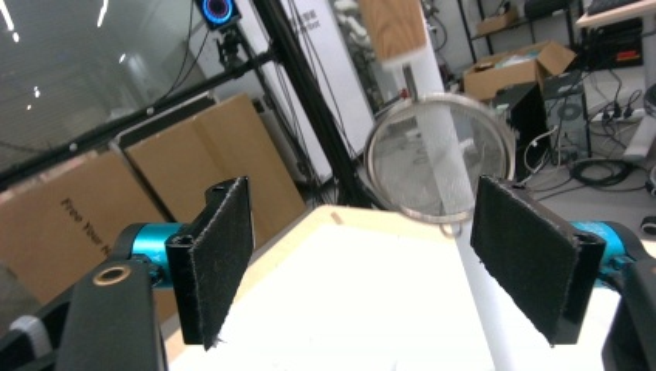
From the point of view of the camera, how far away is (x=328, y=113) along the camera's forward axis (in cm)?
142.3

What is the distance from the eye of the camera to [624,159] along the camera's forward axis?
4.237 feet

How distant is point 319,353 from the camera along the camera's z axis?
16.04 inches

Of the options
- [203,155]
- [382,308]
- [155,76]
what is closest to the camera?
[382,308]

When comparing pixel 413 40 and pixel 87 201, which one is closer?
pixel 413 40

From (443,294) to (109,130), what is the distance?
42.74 inches

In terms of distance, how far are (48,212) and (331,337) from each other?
168.1 cm

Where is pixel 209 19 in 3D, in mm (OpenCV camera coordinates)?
(-393, -552, 1114)

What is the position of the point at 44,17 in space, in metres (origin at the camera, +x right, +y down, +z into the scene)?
(-1.738, -1.026, 2.050)

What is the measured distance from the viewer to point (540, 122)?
1.55 m

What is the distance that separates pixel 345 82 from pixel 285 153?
2.168 ft

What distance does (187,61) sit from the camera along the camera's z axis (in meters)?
2.51

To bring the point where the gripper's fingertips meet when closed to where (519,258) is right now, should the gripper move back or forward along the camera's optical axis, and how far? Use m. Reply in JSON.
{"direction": "back", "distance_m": 0.027}

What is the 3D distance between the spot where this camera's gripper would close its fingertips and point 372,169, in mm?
66

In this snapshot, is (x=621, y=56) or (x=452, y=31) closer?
(x=621, y=56)

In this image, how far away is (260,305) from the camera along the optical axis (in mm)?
540

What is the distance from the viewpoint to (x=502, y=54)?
2430mm

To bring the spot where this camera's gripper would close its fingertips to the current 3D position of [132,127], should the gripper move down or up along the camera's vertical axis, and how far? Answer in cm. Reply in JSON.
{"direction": "up", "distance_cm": 19.4}

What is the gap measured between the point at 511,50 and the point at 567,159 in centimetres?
145.7

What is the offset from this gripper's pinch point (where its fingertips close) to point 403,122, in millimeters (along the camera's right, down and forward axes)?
(27, -36, 49)

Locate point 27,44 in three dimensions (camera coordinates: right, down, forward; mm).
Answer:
(-1810, -849, 2015)

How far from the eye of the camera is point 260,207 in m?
2.07

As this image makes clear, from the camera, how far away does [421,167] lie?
17.2cm

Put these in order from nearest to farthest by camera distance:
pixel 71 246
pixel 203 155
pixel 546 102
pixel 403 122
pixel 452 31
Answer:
pixel 403 122 → pixel 546 102 → pixel 71 246 → pixel 203 155 → pixel 452 31

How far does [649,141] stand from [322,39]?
1.75m

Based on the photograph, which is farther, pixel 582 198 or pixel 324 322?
pixel 582 198

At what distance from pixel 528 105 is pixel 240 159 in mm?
1513
